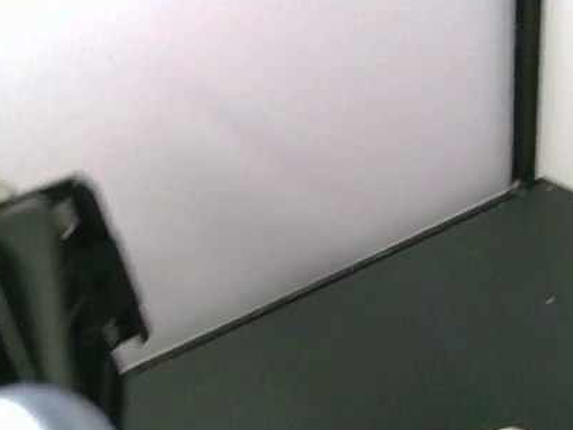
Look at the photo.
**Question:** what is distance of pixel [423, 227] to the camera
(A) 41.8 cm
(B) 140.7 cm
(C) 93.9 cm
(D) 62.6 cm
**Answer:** C

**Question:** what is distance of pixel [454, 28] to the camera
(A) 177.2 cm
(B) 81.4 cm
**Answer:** B

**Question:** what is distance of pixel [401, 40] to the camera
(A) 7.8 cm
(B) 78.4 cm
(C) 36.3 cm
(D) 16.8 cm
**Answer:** B

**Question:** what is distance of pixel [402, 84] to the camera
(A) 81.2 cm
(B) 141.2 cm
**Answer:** A

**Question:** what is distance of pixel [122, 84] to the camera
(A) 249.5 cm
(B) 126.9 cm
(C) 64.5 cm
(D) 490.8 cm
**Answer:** C

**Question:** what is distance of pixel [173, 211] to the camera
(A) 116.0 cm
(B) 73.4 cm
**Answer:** B

